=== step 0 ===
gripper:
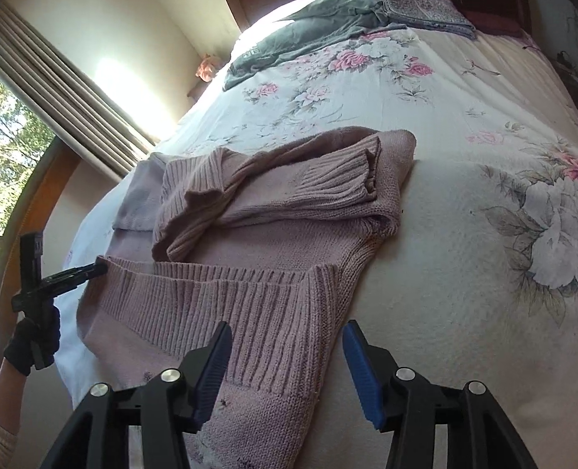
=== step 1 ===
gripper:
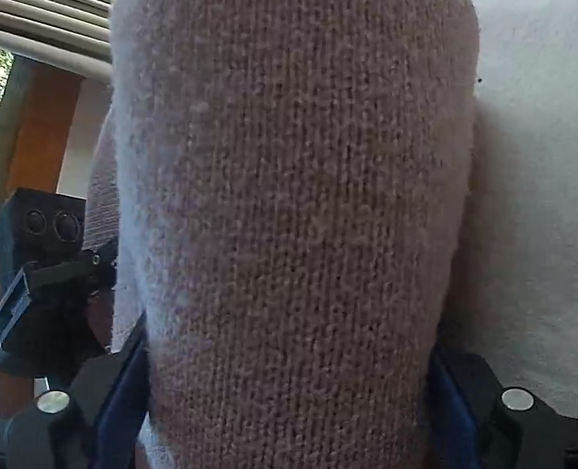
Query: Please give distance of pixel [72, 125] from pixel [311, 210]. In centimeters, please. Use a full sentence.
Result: The 3D distance between pixel [72, 125] and pixel [311, 210] comes to 118.0 cm.
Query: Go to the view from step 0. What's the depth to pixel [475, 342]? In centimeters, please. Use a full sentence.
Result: The camera sees pixel [475, 342] at a depth of 12.1 cm.
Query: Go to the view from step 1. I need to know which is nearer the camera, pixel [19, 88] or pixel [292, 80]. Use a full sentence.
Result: Of pixel [19, 88] and pixel [292, 80], the one in front from the camera's view is pixel [292, 80].
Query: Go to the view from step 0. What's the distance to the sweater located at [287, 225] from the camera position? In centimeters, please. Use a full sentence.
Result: The image puts the sweater located at [287, 225] at a depth of 22.6 cm.
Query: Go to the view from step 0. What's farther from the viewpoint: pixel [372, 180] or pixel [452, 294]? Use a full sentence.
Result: Of pixel [372, 180] and pixel [452, 294], the one with the larger depth is pixel [372, 180].
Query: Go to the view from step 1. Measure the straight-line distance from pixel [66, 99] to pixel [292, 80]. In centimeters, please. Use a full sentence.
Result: Measured in 3D, the distance from pixel [66, 99] to pixel [292, 80] is 119.0 cm.
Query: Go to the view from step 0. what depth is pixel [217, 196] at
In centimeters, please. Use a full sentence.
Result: The z-distance from the camera to pixel [217, 196] is 26.0 cm.
